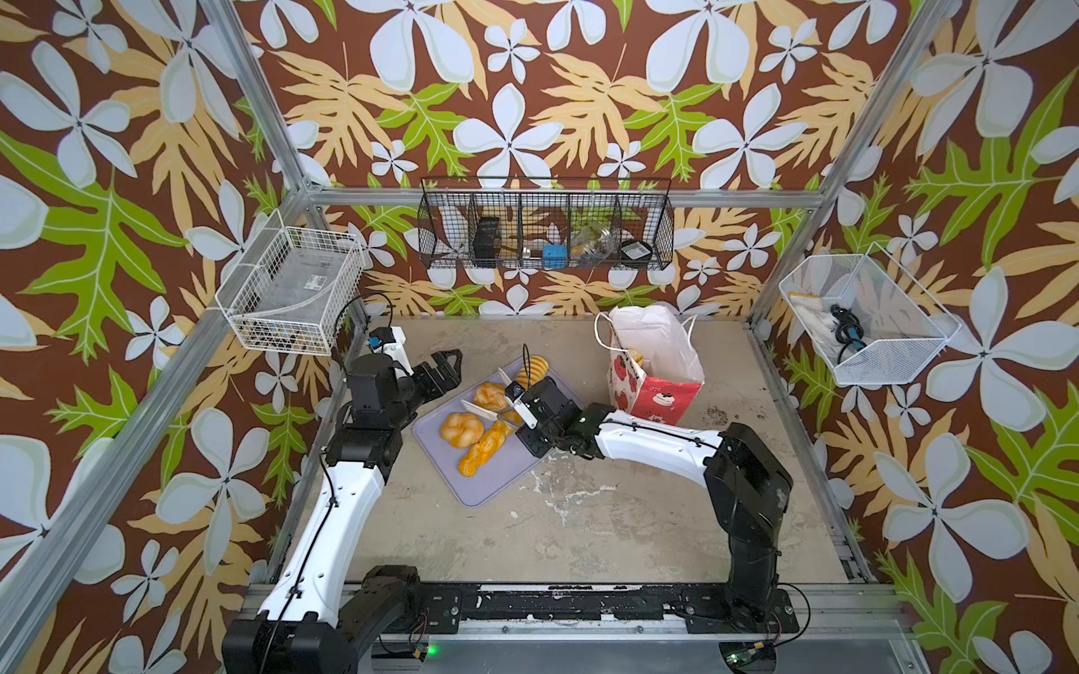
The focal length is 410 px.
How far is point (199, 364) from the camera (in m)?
0.62
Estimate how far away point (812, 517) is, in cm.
86.3
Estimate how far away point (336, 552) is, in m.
0.44
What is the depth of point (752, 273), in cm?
115.6
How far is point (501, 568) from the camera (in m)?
0.81
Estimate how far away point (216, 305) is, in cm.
65.3
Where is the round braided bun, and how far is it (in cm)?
(461, 430), 96.0 cm
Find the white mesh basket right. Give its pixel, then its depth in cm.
(871, 323), 83.4 cm
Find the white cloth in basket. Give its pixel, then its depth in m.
(815, 310), 0.881 m
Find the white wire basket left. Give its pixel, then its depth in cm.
(295, 286), 81.0 cm
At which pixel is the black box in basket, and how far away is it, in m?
(485, 237), 1.028 m
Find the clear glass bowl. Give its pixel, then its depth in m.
(594, 244), 0.978 m
